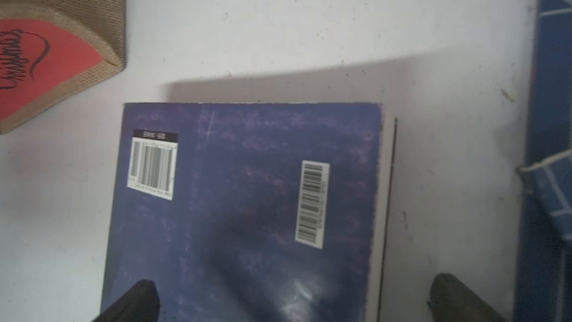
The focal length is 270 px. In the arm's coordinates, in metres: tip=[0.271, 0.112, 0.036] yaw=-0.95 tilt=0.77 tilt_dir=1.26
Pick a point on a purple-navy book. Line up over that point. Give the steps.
Purple-navy book: at (247, 222)
Going straight down, the gripper lands at: (274, 293)
Error right in the image ≈ -0.007 m
Error up in the image ≈ 0.022 m
Image right, in the arm's axes = (cos(yaw), sin(yaw)) = (cos(-0.95), sin(-0.95)) = (0.582, -0.813)
Image up, in the arm's axes = (-sin(yaw), cos(yaw)) = (0.813, 0.582)
Move = error right · image right + error up · image up = -0.007 · (0.582, -0.813) + 0.022 · (0.813, 0.582) = (0.014, 0.018) m
Target = tip + move = (0.271, 0.112) + (0.014, 0.018) = (0.285, 0.130) m
Length of the move = √(0.014² + 0.018²) = 0.023 m
Lined up to begin with (within 0.02 m)? 0.023 ≥ 0.02, so no
